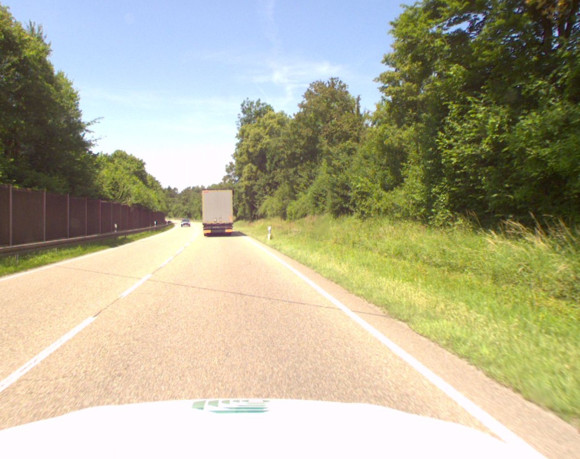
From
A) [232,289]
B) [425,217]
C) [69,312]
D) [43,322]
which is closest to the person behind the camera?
[43,322]

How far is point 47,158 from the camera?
2867cm

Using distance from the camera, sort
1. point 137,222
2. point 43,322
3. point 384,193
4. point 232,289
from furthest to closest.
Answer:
1. point 137,222
2. point 384,193
3. point 232,289
4. point 43,322

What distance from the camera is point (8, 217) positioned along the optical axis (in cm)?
1910

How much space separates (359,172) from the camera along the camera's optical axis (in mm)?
28430

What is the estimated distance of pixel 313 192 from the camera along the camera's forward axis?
39525 millimetres

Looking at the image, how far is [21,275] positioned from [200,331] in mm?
9542

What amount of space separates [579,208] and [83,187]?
29.7 metres

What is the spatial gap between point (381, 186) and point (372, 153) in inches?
105

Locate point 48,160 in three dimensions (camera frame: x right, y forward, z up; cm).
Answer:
(-1617, 3006, 448)

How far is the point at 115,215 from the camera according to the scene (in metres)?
40.4

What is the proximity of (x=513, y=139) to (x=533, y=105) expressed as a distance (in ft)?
5.30

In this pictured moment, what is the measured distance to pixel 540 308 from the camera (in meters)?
8.01

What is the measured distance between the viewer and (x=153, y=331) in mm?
6459

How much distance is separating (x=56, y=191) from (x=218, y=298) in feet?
68.6

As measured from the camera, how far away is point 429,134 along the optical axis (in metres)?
17.9

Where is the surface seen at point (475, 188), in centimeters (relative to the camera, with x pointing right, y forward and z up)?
(568, 1616, 128)

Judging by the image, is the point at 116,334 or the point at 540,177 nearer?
the point at 116,334

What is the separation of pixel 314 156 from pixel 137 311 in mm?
42082

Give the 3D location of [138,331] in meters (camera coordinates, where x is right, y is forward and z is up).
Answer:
(-2.13, 6.49, -1.38)

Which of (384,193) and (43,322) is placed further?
(384,193)

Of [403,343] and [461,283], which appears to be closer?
[403,343]

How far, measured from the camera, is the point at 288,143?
1899 inches
